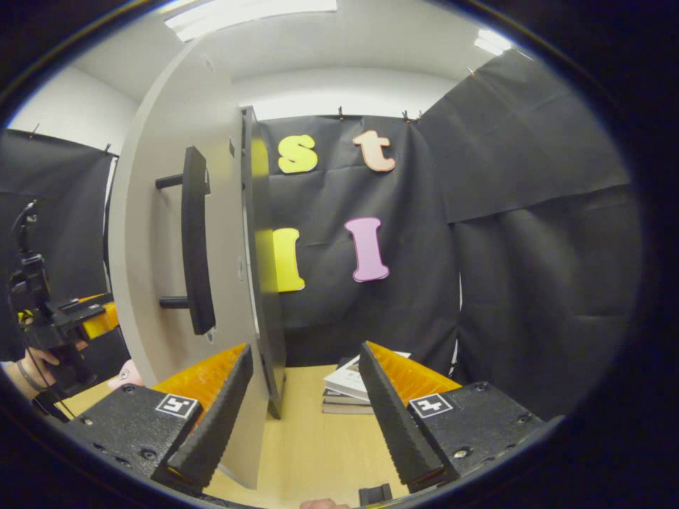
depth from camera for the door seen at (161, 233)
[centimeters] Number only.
12.7
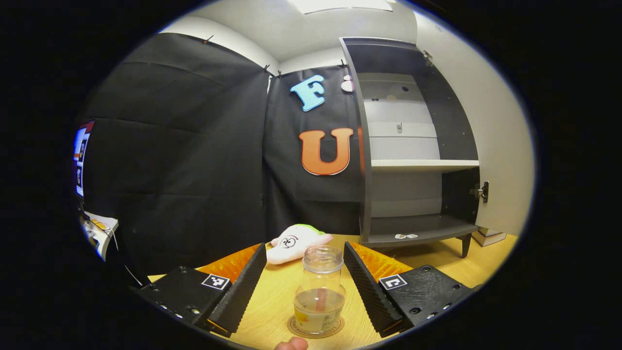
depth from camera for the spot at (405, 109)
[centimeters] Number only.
52.5
